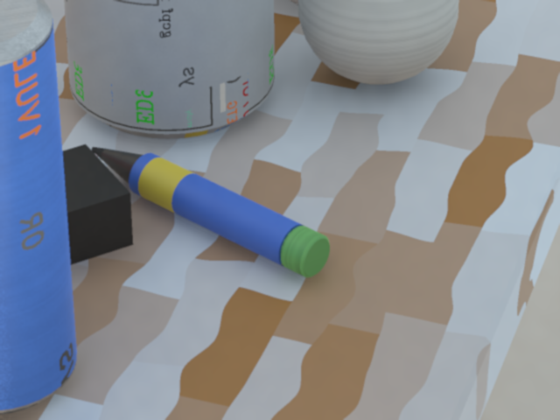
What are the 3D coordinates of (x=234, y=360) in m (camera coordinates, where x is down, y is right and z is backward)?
(0.049, -0.015, -0.757)

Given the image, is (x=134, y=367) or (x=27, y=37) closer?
(x=27, y=37)

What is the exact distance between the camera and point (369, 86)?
0.90 meters

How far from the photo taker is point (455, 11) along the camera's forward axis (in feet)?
2.88

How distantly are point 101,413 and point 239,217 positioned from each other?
0.10 m

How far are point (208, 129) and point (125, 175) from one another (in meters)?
0.04

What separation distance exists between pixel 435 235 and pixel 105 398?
142mm

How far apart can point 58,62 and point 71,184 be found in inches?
4.78

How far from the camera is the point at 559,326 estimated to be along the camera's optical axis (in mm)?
1875

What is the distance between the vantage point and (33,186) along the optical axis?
69.0 centimetres

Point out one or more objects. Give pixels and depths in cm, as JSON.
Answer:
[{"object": "marker", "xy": [220, 210], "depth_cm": 80.4}]

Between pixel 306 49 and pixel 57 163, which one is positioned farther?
pixel 306 49

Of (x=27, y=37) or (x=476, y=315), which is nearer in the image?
(x=27, y=37)

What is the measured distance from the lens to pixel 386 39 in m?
0.86

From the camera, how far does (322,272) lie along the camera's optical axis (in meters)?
0.80

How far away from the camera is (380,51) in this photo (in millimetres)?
863

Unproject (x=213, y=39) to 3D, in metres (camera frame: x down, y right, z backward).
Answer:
(-0.062, -0.024, -0.840)

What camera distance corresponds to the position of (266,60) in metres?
0.87
